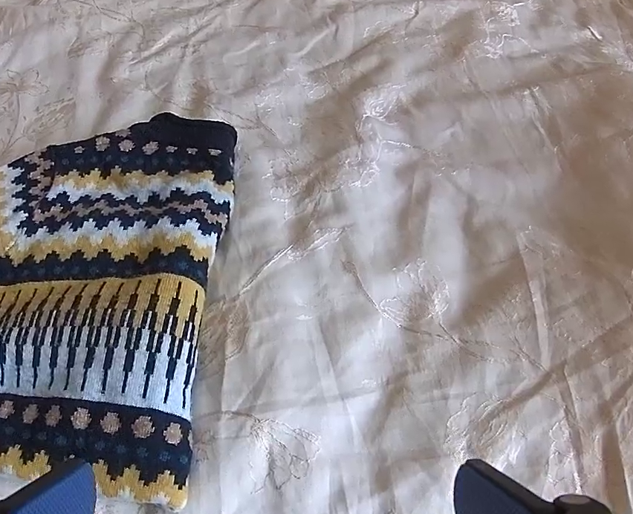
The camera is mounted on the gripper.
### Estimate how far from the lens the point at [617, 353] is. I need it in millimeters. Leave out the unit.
325

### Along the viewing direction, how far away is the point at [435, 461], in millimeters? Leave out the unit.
301

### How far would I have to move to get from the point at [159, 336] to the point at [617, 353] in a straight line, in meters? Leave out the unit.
0.291

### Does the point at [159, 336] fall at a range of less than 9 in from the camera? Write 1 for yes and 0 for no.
0

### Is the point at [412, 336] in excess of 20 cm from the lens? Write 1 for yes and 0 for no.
1

